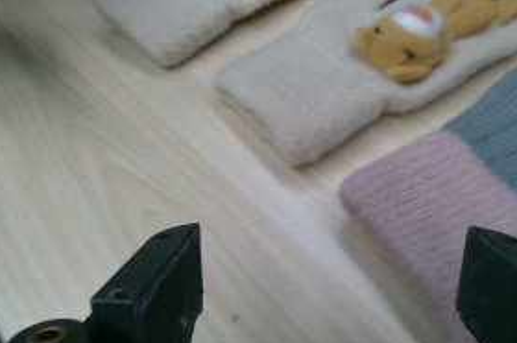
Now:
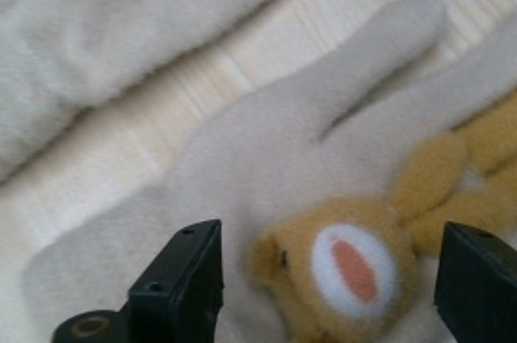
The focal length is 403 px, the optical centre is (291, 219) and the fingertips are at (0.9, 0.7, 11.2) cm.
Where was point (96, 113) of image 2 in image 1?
[240, 26]
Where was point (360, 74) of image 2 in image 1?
out of view
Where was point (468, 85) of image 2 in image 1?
out of view
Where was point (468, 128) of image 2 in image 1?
out of view
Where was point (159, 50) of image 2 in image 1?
out of view
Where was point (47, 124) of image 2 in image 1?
[220, 20]
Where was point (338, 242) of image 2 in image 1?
[407, 6]
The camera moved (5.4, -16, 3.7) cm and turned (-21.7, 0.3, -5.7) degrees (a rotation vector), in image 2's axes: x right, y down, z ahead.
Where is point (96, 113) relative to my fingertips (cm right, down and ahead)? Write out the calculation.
Match in image 1: (240, 26)
Lens distortion: small
Corrected for the turn = (240, 26) rotated by (21.7, -0.3, 5.7) degrees = (256, -224)
Shift in y = -224 - 113 = -337 px
Pixels from centre = -224 - 219 = -443 px
Depth = (focal length * move down - pixels from centre * move ahead) / shift = (403 * (-16) - (-443) * 3.7) / (-337) = (-6448 - (-1639.1)) / (-337) = -4808.9 / (-337) = 14.3 cm
Right of the camera = (x - centre x) * depth / focal length = (96 - 291) * 14.3 / 403 = -6.9 cm
Down from the camera = (y - centre y) * depth / focal length = (113 - 219) * 14.3 / 403 = -3.8 cm
From the fingertips = (right, down, depth) - fingertips = (-6.9, -3.8, 14.3) - (0.9, 0.7, 11.2) = (-7.8, -4.5, 3.1) cm
Between the fingers? no
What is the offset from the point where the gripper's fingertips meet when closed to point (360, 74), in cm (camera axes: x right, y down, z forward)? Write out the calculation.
Match in image 1: out of view, so can't triangulate
Depth ~ 12.7 cm
Right of the camera = (x - centre x) * depth / focal length = (360 - 291) * 12.7 / 403 = 2.2 cm
Down from the camera = (y - centre y) * depth / focal length = (74 - 219) * 12.7 / 403 = -4.6 cm
From the fingertips = (right, down, depth) - fingertips = (2.2, -4.6, 12.7) - (0.9, 0.7, 11.2) = (1.3, -5.3, 1.5) cm
Between the fingers? no
